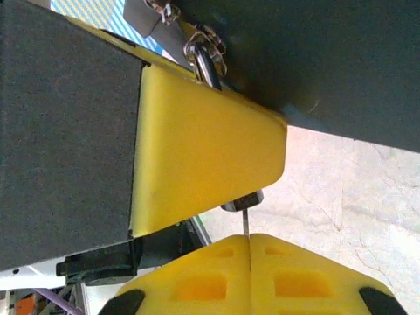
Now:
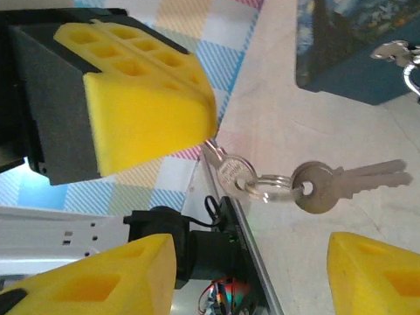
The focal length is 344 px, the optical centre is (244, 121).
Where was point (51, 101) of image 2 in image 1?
moved
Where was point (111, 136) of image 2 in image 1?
moved
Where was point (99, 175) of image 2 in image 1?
moved
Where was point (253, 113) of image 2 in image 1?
hidden
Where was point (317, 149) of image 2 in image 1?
hidden
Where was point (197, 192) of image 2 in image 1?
hidden
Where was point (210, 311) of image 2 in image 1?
hidden
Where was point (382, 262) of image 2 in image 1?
on the gripper
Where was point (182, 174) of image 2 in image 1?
hidden
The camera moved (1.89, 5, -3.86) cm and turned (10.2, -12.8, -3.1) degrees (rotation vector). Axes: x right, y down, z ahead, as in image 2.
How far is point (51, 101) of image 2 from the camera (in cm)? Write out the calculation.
Match in image 1: it moved, so can't triangulate
Depth ≈ 11.3 cm
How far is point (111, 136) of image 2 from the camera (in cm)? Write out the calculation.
Match in image 1: it moved, so can't triangulate
Depth ≈ 10.5 cm
